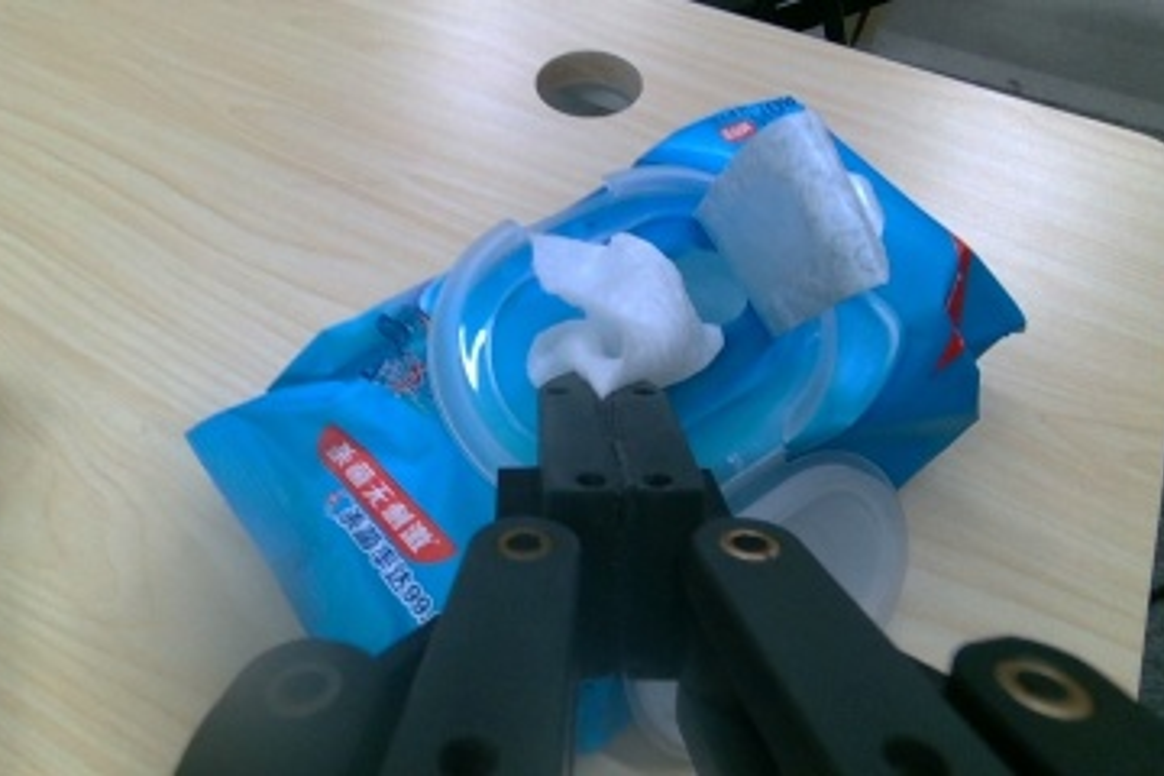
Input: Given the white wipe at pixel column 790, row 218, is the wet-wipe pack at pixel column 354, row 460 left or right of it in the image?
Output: Left
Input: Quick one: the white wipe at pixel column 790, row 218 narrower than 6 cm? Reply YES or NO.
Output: YES
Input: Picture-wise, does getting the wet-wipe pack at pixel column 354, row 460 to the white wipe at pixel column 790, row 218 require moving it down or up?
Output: Up
